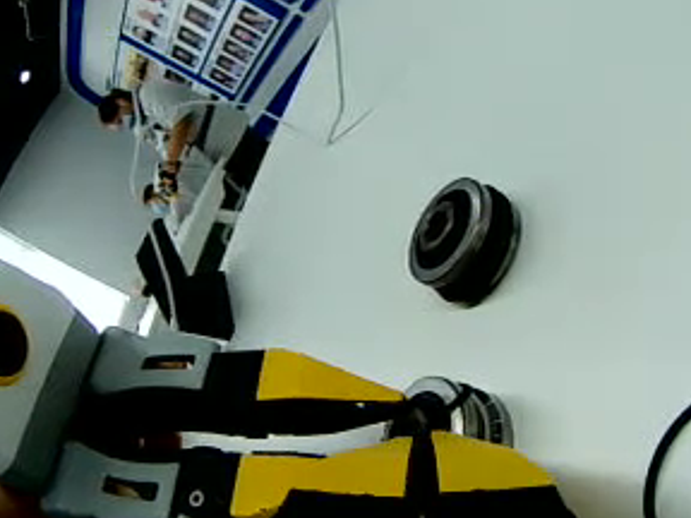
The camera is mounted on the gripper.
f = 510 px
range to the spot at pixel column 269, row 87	343.8 centimetres.
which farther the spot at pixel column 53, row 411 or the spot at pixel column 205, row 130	The spot at pixel column 205, row 130.
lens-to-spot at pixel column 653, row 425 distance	9.4 centimetres.
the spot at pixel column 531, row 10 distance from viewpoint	22.3 centimetres.
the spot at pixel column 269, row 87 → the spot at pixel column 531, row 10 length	345.2 centimetres.
